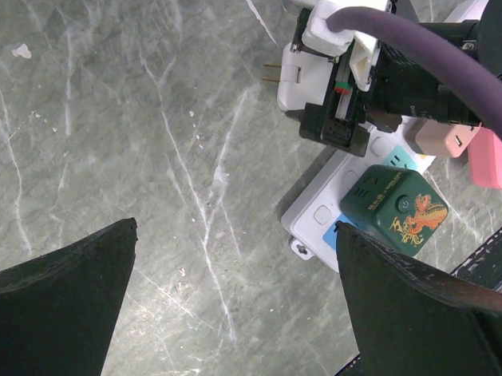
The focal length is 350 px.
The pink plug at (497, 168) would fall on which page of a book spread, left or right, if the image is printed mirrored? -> left
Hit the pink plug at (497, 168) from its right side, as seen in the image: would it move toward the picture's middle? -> yes
